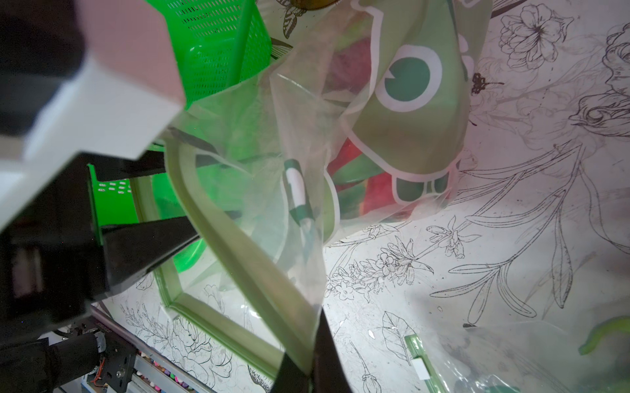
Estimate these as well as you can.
Prompt: Determine whether point (241, 27) or point (545, 352) is closer to the camera.
Response: Point (545, 352).

Prompt: Determine whether point (163, 325) or point (527, 295) is closer to the camera.
Response: Point (527, 295).

Prompt: Determine whether point (359, 300) or point (217, 27) is closer to the camera.
Response: Point (359, 300).

Prompt: Straight-line distance, point (217, 27) to point (163, 325)? [cm] Round it.
Response: Around 48 cm.

Prompt: What's the distance to point (463, 348) from the camera position? [cm] Round it.
Response: Roughly 21 cm.

Prompt: How far is point (359, 300) from point (241, 27)? [cm] Round it.
Response: Approximately 32 cm.

